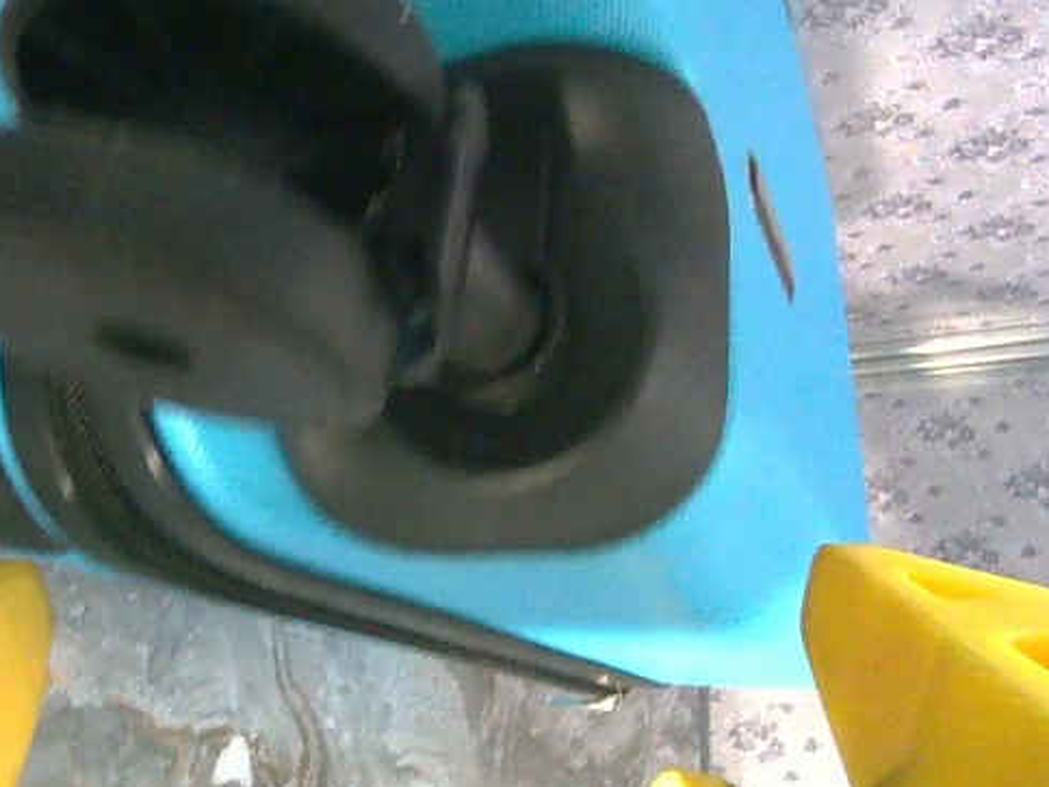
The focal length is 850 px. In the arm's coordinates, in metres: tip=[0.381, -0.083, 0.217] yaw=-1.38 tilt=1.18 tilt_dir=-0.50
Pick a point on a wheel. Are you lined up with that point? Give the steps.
Wheel: pixel (172, 168)
Spot straight below the gripper: left of the image
Error right in the image ≈ -0.032 m, after correcting for the viewing angle (in raw pixels, the point is right of the landing spot)
Error up in the image ≈ 0.042 m
Image right, in the arm's axes = (cos(yaw), sin(yaw)) = (cos(-1.38), sin(-1.38)) = (0.190, -0.982)
Image up, in the arm's axes = (-sin(yaw), cos(yaw)) = (0.982, 0.190)
Move = error right * image right + error up * image up = -0.032 * (0.190, -0.982) + 0.042 * (0.982, 0.190) = (0.035, 0.039) m
Goal = tip + move = (0.381, -0.083) + (0.035, 0.039) = (0.416, -0.044) m
Length of the move = sqrt(0.035^2 + 0.039^2) = 0.052 m
Lined up (within 0.02 m)? 0.052 >= 0.02, so no
